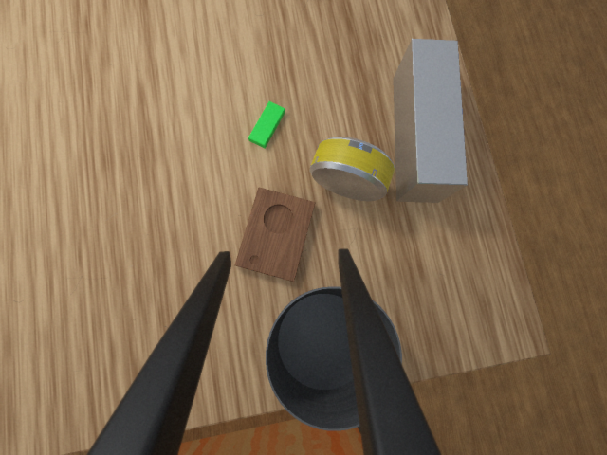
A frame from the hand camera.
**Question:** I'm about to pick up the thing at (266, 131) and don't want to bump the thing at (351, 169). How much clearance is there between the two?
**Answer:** roughly 6.6 centimetres

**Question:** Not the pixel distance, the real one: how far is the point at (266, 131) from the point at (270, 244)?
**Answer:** roughly 13.5 centimetres

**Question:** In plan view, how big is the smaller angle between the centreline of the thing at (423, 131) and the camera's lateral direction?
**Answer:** roughly 89°

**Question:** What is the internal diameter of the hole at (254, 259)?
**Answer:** roughly 1.0 centimetres

